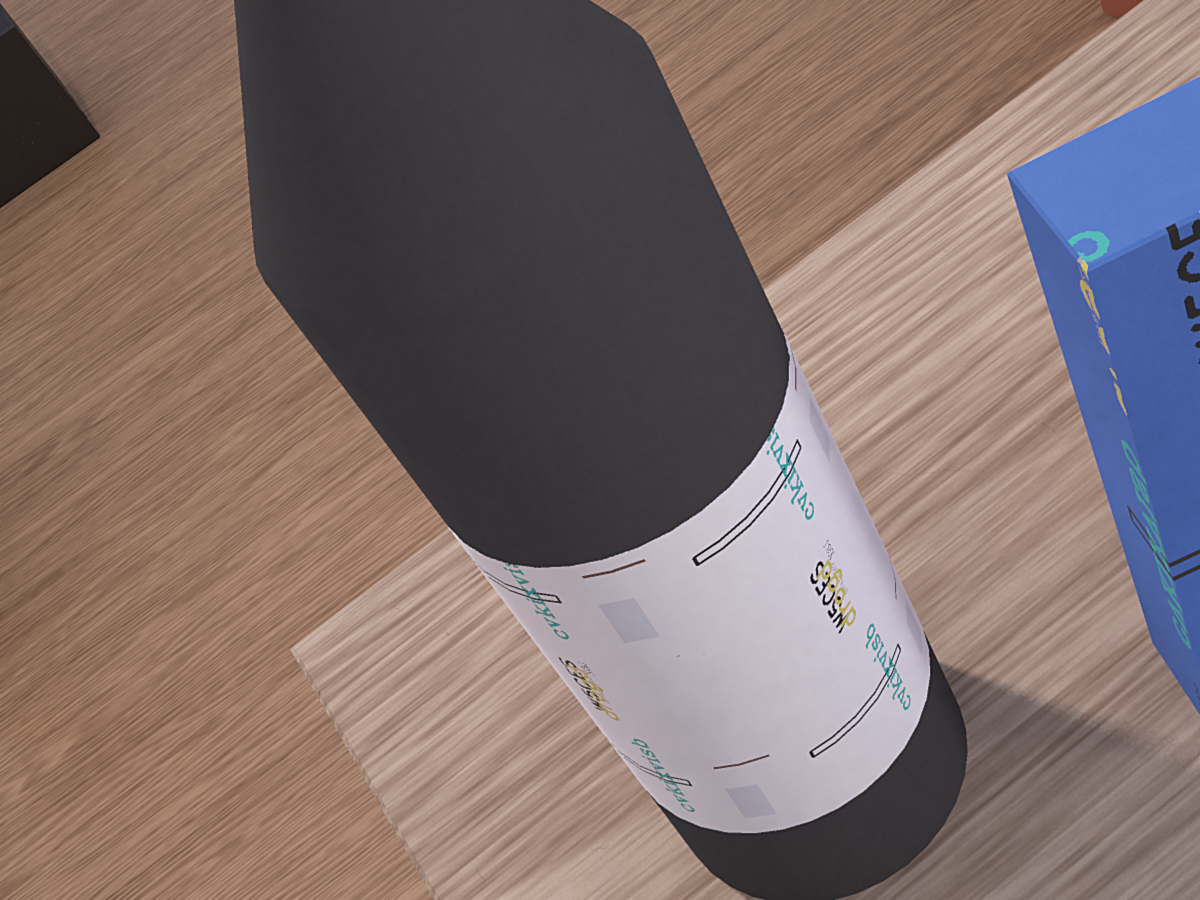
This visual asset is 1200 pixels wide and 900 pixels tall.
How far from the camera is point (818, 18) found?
1951mm

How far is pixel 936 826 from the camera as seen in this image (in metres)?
0.44

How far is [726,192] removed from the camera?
5.898 feet

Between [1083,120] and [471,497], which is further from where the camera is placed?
[1083,120]

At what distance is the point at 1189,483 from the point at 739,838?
0.15 m

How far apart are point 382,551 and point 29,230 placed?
1116 millimetres

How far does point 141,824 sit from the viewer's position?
152.3cm

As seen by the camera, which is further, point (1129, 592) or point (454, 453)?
point (1129, 592)

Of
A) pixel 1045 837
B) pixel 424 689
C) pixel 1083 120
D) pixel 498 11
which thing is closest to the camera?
pixel 498 11

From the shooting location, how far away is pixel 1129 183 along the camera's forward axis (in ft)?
1.05

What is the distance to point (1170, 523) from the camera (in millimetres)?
362

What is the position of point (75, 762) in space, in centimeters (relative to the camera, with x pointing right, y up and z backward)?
(-52.1, -31.0, -161.7)

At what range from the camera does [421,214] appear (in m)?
0.28

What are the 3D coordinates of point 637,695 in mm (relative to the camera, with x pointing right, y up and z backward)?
(9, -57, -377)

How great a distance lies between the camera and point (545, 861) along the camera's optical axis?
0.49 m

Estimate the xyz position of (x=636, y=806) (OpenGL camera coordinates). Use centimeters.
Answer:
(1.1, -10.7, -48.8)

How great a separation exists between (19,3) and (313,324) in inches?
122.20

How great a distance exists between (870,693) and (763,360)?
4.03 inches

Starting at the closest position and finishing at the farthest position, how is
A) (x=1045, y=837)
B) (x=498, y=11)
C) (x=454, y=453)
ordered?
(x=498, y=11) < (x=454, y=453) < (x=1045, y=837)

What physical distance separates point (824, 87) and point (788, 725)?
155.6 cm

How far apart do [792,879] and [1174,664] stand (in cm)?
11.6

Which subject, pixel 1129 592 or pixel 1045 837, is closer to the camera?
pixel 1045 837

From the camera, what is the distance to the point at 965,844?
43.6cm
